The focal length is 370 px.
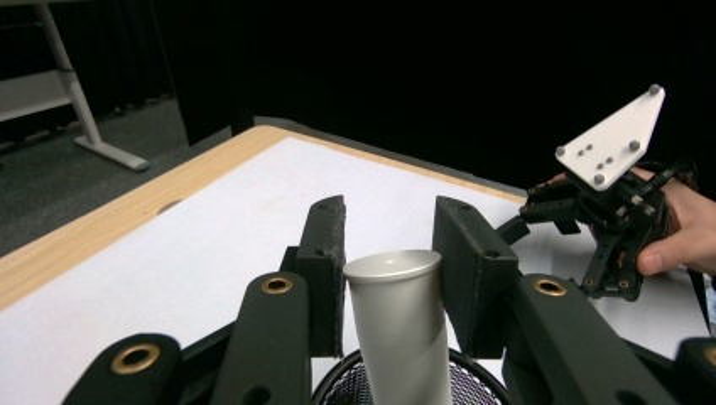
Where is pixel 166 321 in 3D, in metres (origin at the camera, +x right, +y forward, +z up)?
(-0.147, 0.282, -0.093)

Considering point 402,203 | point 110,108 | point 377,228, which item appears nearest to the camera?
point 377,228

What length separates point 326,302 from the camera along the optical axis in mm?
77

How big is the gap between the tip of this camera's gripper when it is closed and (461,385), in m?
0.10

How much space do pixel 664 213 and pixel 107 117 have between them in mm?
2596

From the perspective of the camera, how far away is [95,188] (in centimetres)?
157.8

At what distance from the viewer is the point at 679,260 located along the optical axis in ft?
0.85

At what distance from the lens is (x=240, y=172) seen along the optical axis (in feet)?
1.53

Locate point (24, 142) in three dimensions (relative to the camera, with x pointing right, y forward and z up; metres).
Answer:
(-1.731, 1.893, 0.309)

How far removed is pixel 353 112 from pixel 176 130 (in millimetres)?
1515

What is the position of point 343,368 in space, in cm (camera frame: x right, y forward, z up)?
(-0.5, 15.6, -7.1)

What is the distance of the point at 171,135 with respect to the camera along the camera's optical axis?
1975mm

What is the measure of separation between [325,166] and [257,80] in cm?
67.6

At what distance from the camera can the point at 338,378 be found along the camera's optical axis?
0.505ft

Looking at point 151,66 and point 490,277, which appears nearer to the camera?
point 490,277

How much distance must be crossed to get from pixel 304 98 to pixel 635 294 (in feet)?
2.82

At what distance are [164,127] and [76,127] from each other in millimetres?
508

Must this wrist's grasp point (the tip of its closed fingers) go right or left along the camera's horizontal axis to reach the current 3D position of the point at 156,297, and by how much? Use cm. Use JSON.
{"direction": "left", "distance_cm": 17.5}

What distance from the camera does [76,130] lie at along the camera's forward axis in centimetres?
202.8

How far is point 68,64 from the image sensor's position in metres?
1.62

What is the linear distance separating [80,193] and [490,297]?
1.90 metres

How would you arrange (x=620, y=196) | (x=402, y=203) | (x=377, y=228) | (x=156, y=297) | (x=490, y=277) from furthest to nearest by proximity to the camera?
(x=402, y=203)
(x=377, y=228)
(x=156, y=297)
(x=620, y=196)
(x=490, y=277)

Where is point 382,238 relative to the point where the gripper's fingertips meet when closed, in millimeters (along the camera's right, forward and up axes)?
(16, 260, -31)

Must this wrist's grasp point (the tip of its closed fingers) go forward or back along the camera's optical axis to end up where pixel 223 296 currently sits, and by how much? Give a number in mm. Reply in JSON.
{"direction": "forward", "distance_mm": 192}

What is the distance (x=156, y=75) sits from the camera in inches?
93.40

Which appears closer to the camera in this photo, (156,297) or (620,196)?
(620,196)
